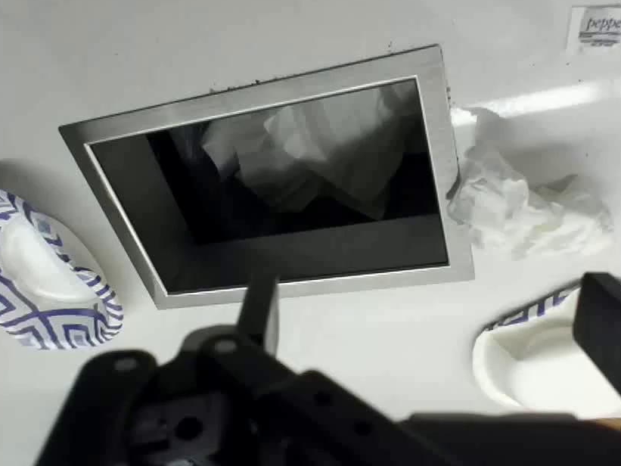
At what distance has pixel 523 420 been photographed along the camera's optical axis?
0.315 ft

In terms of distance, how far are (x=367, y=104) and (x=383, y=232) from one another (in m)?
0.123

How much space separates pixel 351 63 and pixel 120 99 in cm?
17.0

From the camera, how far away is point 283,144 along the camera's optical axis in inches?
22.28

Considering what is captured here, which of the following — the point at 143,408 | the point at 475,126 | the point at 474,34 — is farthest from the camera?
the point at 475,126

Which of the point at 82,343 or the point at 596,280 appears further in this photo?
the point at 82,343

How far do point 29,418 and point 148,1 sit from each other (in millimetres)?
563

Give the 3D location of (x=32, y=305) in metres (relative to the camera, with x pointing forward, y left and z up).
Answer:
(0.523, 0.259, -0.067)

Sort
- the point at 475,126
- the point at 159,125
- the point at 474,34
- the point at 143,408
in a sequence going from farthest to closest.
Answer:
the point at 159,125, the point at 475,126, the point at 474,34, the point at 143,408

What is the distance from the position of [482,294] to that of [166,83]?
0.289 meters

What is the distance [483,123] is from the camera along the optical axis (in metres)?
0.361

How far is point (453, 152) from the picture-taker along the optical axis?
372mm

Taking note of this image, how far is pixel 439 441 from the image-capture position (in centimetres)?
8.6

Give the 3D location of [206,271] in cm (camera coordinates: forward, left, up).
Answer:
(51.4, 9.5, -3.6)

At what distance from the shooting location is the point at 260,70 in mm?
369

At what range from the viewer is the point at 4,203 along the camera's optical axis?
45.3 centimetres

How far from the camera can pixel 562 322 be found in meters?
0.429

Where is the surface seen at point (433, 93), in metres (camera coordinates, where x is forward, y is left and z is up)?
(0.351, -0.079, 0.089)

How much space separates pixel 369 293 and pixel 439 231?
7.8cm

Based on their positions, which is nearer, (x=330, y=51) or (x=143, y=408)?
(x=143, y=408)

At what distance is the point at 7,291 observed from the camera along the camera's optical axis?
503 millimetres

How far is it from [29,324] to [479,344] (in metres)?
0.405

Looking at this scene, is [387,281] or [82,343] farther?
[82,343]
